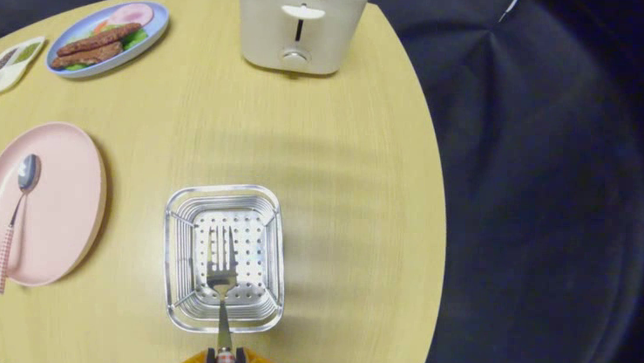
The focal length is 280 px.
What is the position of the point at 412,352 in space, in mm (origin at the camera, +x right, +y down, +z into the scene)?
(126, 212, 260)

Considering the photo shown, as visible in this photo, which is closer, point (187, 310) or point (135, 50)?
point (187, 310)

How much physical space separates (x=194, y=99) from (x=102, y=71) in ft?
0.484

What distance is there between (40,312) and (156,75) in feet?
1.223

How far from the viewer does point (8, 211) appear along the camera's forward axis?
17.5 centimetres

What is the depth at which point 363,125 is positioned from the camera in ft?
1.093

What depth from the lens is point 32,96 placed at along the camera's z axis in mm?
238

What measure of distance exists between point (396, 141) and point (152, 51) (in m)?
0.351

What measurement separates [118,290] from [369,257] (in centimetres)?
26.2

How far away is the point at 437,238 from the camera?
0.311 metres

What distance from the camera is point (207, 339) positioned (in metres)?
0.211

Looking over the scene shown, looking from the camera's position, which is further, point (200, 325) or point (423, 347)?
point (423, 347)

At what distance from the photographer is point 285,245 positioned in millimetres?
261

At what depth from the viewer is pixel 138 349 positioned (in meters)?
0.185

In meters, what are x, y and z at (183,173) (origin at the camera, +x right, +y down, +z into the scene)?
(-0.138, -0.013, 0.260)

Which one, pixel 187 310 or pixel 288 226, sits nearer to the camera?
pixel 187 310

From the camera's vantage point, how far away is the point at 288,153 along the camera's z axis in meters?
0.295
